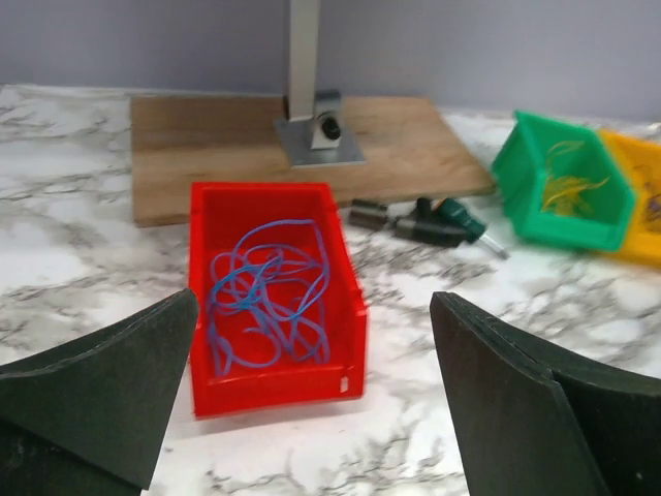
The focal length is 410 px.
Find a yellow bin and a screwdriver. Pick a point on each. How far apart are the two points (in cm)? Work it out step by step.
Yellow bin: pixel (636, 157), depth ≈ 55.5 cm
Screwdriver: pixel (450, 211), depth ≈ 45.2 cm
Gap across the image ≈ 30.2 cm
Depth gap = 55.5 - 45.2 = 10.3 cm
Total distance = sqrt(gap across the image^2 + depth gap^2) = sqrt(30.2^2 + 10.3^2) = 31.9 cm
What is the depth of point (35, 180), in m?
0.409
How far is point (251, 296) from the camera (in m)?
0.338
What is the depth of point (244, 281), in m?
0.368
